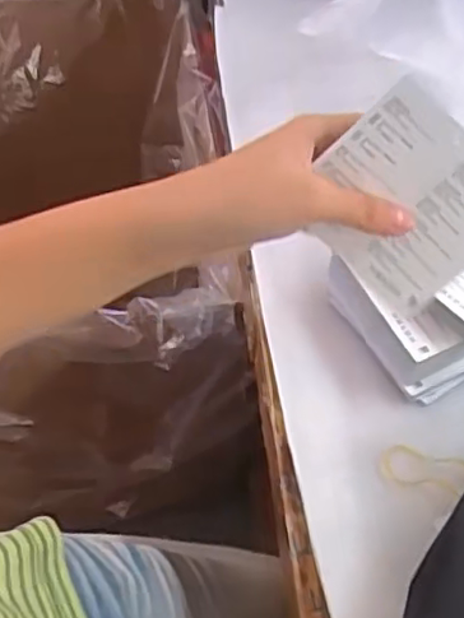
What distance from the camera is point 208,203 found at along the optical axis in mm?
352

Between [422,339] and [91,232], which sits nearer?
[91,232]

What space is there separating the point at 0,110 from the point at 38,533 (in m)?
0.652

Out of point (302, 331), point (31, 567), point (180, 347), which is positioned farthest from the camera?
point (180, 347)

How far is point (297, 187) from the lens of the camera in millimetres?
337

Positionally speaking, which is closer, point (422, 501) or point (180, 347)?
point (422, 501)

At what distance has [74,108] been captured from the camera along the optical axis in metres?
0.962

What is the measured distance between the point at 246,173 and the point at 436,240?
0.106 meters

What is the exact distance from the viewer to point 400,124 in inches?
13.32

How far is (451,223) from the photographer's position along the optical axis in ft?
1.210

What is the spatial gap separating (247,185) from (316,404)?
17.7 cm

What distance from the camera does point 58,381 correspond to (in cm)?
71.6

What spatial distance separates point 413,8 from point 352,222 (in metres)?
0.300

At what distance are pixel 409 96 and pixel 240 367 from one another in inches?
18.51

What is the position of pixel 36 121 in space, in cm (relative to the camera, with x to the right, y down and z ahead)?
(-24.7, -24.0, 97.1)

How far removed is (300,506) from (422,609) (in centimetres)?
10.7

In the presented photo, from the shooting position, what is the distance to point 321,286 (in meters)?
0.493

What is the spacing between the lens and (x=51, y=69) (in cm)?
94.5

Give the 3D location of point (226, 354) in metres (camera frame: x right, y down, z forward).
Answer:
(-0.004, 0.046, 0.742)

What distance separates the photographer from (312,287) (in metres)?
0.494

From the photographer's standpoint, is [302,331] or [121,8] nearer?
[302,331]

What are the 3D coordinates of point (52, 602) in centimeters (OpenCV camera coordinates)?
(-9.7, 16.1, 41.9)

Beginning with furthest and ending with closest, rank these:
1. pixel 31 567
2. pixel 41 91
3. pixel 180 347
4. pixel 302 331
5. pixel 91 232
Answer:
pixel 41 91 → pixel 180 347 → pixel 302 331 → pixel 31 567 → pixel 91 232
